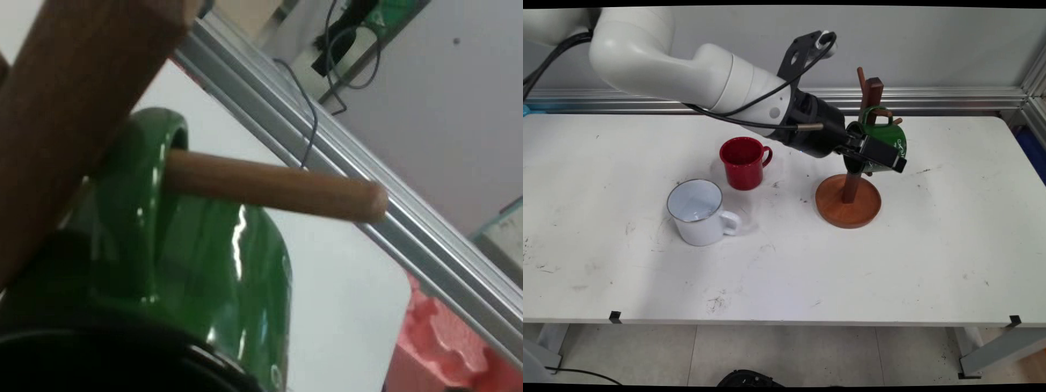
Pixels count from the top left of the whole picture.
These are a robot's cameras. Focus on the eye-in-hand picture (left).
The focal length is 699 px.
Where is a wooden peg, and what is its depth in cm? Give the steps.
Position in the image: (276, 184)
Edges: (166, 168), (386, 205)
Span in the image = √((386 − 166)² + (205 − 168)²) = 223 px
True span ≈ 4.7 cm
Distance from the camera = focal length × true span ÷ span in the image = 699 × 4.7 ÷ 223 = 14.7 cm
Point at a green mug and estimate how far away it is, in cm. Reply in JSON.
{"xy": [223, 261], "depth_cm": 16.9}
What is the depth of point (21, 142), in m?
0.149
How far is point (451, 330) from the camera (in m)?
1.120
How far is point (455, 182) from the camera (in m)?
1.079
